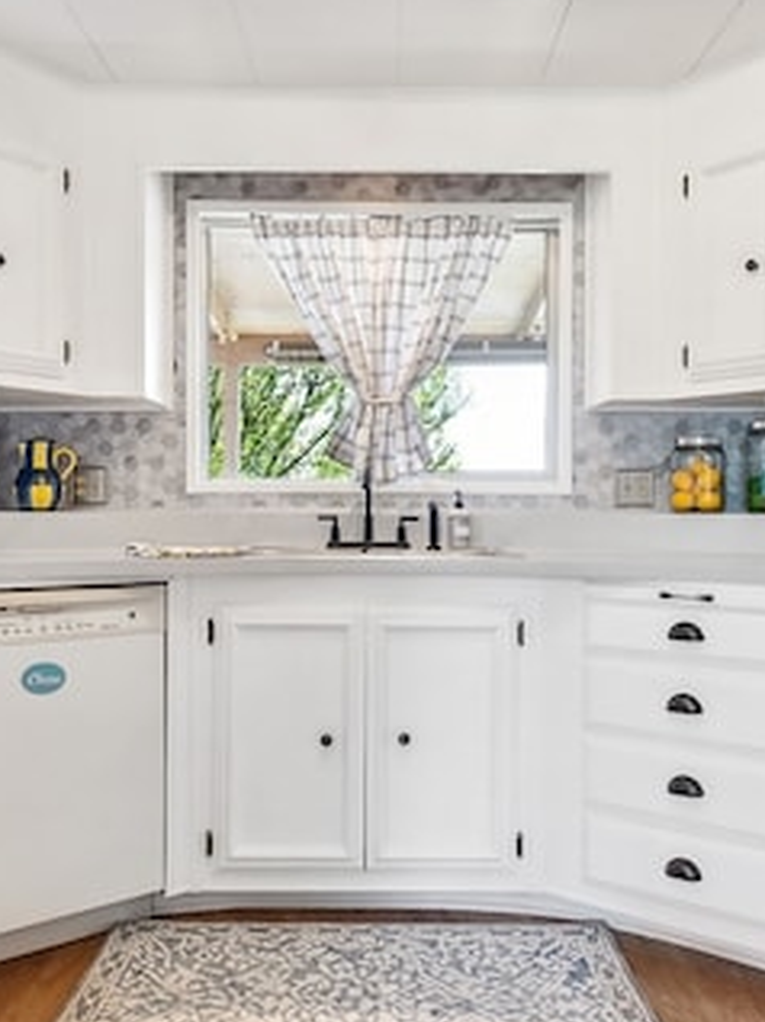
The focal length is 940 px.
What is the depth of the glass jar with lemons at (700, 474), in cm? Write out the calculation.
Endpoints: (696, 435), (696, 513)
Physical size ≈ 23.1 cm
Apparent size = 513 − 435 = 78 px
Distance from the camera = focal length × physical size ÷ apparent size = 940 × 23.1 ÷ 78 = 278.4 cm
